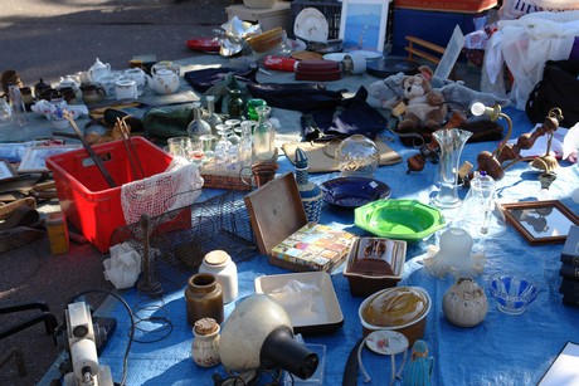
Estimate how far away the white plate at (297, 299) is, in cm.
229.5
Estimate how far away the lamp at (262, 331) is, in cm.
176.6
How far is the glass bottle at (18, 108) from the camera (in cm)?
459.4
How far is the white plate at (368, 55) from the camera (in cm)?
598.8
